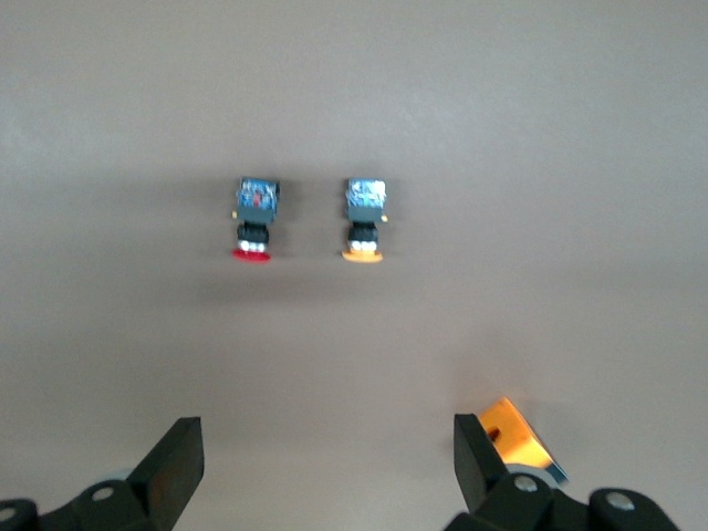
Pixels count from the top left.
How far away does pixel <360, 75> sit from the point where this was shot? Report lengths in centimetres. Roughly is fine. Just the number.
39
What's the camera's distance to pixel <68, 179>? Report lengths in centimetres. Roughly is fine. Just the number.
41
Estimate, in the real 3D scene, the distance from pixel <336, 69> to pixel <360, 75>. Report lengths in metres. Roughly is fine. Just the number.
0.02
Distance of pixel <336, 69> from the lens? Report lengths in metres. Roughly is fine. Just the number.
0.39
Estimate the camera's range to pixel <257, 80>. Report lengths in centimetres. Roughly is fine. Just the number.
39
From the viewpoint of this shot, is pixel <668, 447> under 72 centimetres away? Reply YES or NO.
YES
